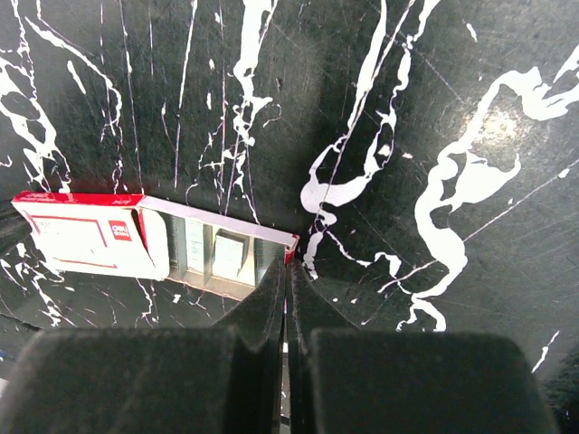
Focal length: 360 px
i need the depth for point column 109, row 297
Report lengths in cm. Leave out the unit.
21.0
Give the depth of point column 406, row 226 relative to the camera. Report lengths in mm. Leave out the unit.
126
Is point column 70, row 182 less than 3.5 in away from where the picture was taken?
no
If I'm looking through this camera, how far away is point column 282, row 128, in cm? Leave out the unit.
11.7
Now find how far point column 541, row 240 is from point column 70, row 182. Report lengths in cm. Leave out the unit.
19.0
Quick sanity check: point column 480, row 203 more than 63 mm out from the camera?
yes
